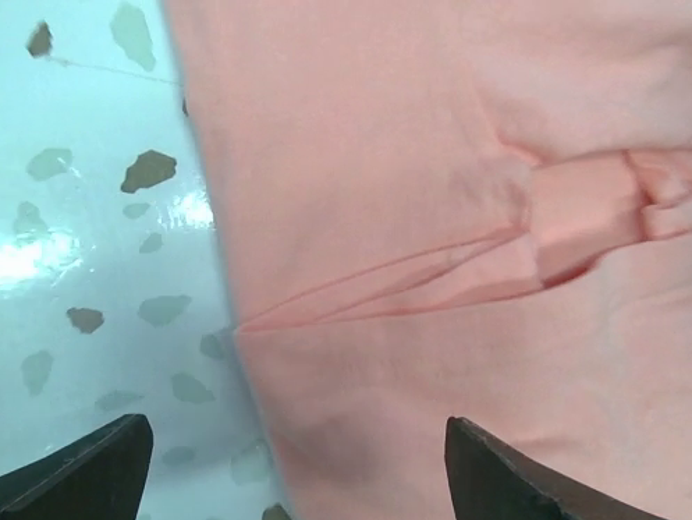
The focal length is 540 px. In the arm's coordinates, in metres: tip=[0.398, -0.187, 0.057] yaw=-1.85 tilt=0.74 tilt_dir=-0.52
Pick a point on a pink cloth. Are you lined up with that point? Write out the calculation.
Pink cloth: pixel (489, 208)
Spot straight below the gripper: (272, 391)
Error right in the picture ≈ 0.083 m
Error up in the picture ≈ 0.066 m
Picture right, in the arm's axes = (cos(yaw), sin(yaw)) = (cos(-1.85), sin(-1.85)) = (-0.276, -0.961)
Picture up, in the arm's axes = (-sin(yaw), cos(yaw)) = (0.961, -0.276)
Move = error right × picture right + error up × picture up = 0.083 × (-0.276, -0.961) + 0.066 × (0.961, -0.276) = (0.041, -0.098) m
New position = tip + move = (0.398, -0.187) + (0.041, -0.098) = (0.439, -0.285) m
Distance to move = √(0.041² + (-0.098)²) = 0.106 m
Lined up (within 0.02 m)? 0.106 ≥ 0.02, so no
